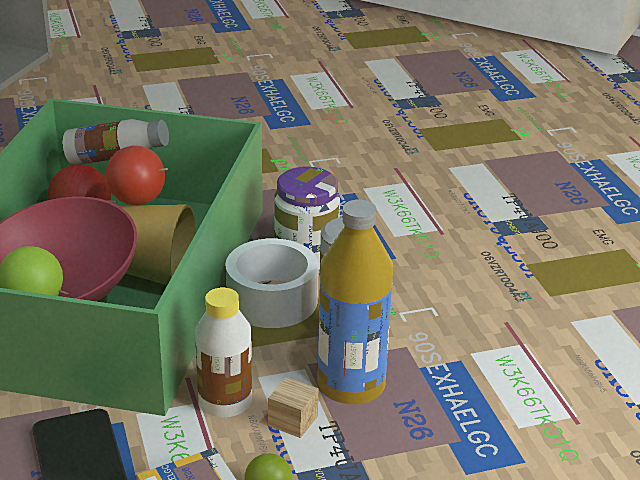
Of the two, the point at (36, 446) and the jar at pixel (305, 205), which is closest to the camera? point at (36, 446)
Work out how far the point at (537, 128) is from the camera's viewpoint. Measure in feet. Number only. 5.2
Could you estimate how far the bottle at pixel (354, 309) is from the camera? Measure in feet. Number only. 3.4
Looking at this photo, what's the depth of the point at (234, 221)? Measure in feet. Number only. 4.2
